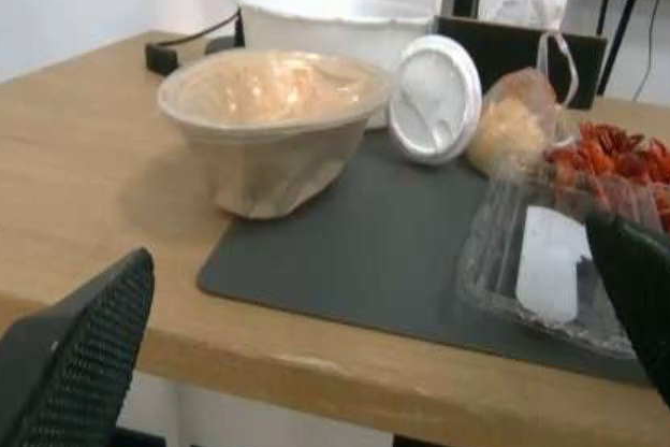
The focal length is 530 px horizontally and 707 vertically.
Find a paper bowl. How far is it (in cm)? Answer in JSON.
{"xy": [259, 150], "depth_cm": 30.9}
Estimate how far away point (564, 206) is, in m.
0.391
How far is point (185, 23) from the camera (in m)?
0.869
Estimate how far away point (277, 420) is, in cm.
107.1
